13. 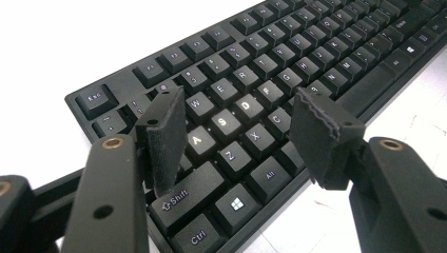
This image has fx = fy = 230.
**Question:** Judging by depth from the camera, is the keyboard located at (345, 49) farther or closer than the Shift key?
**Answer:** Farther

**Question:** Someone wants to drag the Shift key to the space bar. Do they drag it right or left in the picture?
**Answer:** Right

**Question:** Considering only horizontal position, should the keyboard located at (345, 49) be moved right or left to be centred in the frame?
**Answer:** Left

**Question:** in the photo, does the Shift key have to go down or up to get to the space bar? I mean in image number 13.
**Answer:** Up

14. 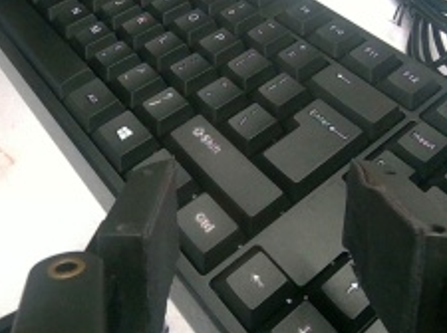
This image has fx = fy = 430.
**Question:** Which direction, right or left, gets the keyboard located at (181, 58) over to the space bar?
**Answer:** Left

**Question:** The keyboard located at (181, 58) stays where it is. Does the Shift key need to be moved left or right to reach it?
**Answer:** Left

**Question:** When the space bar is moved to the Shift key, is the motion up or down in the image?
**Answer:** Down

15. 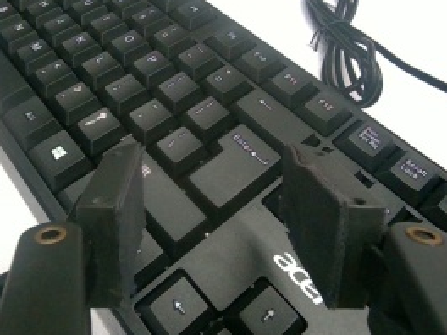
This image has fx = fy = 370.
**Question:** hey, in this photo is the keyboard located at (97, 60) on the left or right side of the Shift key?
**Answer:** Left

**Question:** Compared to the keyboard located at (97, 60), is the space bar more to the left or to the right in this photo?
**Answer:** Left

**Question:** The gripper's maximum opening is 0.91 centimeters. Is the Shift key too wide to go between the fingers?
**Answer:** Yes

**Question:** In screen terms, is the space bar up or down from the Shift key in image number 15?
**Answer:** Up

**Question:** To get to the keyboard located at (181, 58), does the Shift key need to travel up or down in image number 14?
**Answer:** Up

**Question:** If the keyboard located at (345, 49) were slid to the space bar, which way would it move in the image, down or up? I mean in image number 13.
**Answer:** Down

